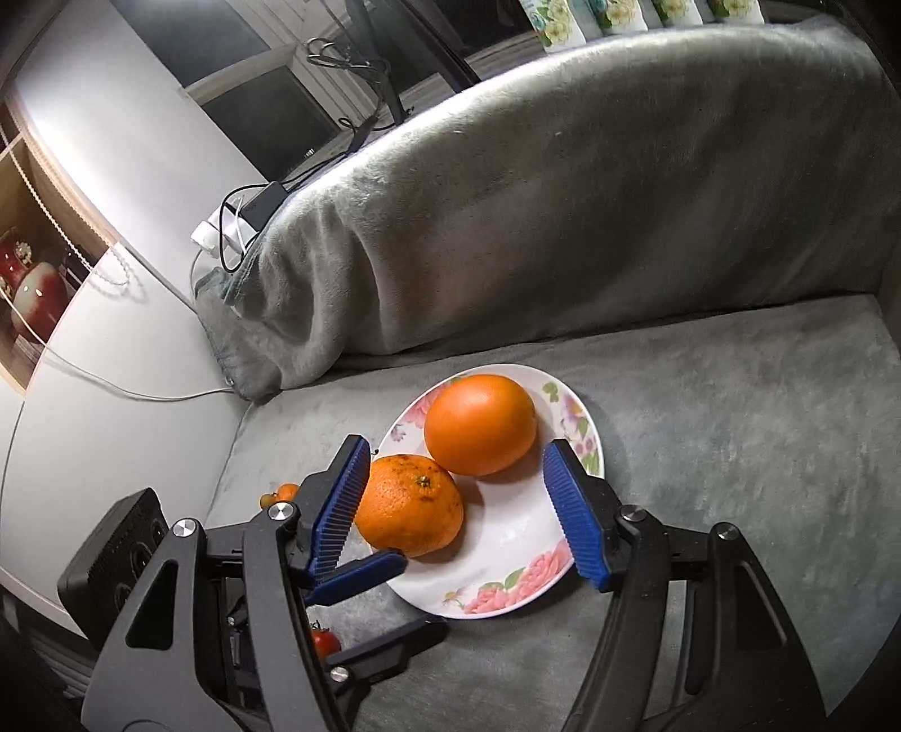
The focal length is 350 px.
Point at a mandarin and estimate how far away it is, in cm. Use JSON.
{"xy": [480, 423], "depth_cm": 19.3}
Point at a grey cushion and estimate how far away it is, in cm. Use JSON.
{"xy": [743, 441], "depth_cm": 14.9}
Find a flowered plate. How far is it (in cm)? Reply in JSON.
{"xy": [508, 555], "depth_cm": 18.6}
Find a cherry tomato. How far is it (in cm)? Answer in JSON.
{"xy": [326, 641], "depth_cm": 19.0}
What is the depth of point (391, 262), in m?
0.244
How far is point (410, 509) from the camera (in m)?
0.188
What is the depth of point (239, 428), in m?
0.512
